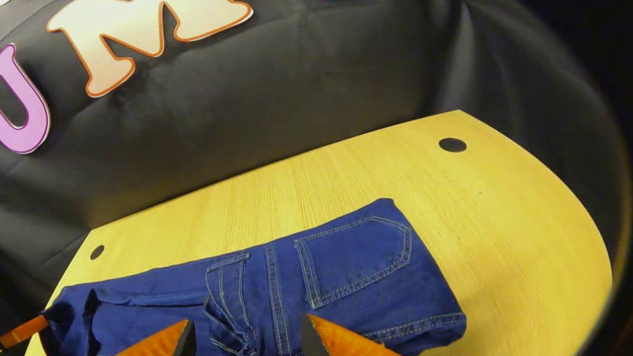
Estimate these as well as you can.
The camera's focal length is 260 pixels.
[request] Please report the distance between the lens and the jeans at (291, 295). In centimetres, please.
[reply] about 22.1 cm
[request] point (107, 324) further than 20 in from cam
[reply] no
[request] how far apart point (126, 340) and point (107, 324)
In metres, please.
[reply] about 0.060 m
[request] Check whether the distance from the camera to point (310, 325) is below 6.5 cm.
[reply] no
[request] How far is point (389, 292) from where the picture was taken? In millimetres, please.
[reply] about 201 mm
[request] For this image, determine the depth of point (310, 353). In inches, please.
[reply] about 4.2 in
